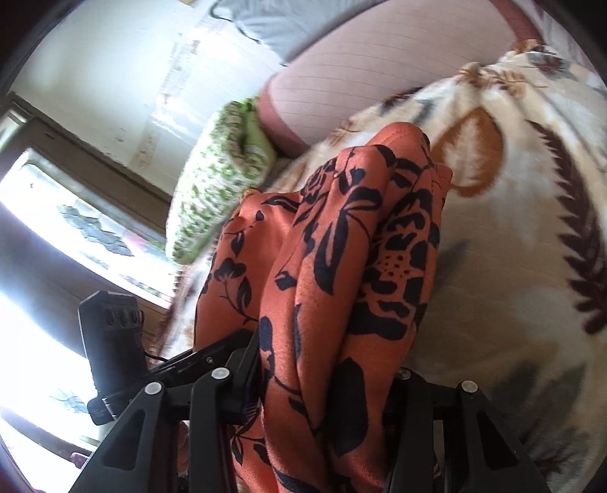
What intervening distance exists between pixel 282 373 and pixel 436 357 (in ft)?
0.431

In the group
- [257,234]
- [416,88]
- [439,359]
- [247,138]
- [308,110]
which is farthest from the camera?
[247,138]

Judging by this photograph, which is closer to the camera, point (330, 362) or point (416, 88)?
point (330, 362)

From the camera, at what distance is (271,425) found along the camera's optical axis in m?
0.064

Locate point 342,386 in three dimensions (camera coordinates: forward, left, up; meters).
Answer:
(0.067, -0.011, -0.038)

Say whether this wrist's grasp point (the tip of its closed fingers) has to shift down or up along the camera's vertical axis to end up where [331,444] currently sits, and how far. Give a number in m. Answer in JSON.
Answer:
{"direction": "down", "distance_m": 0.022}

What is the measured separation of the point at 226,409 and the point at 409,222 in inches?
3.83

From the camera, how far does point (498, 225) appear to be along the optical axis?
0.480 ft

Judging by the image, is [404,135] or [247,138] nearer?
[404,135]

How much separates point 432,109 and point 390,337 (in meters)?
0.362

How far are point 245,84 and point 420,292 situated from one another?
946mm

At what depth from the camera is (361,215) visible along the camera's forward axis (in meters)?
0.081

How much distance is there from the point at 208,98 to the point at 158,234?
76.8 centimetres

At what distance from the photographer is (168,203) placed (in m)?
1.154

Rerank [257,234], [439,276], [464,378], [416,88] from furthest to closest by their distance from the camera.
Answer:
[416,88], [257,234], [439,276], [464,378]

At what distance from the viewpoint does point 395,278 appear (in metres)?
0.078

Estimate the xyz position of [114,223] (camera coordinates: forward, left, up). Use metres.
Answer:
(0.903, 1.021, 0.229)

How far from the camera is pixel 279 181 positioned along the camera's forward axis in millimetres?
533

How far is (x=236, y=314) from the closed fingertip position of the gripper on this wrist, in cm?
7.4

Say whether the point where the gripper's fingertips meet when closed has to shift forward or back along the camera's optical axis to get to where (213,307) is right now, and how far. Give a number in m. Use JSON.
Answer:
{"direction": "forward", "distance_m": 0.053}

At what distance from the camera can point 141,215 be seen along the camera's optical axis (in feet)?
3.366

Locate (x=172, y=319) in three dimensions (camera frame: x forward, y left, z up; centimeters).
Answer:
(66.0, 44.4, -17.5)

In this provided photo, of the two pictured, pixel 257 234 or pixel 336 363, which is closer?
pixel 336 363

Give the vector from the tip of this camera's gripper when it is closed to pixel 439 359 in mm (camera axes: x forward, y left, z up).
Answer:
(11, -96, -31)

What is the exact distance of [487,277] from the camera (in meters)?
0.140

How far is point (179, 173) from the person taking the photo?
3.605 ft

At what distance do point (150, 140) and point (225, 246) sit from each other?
121.9 centimetres
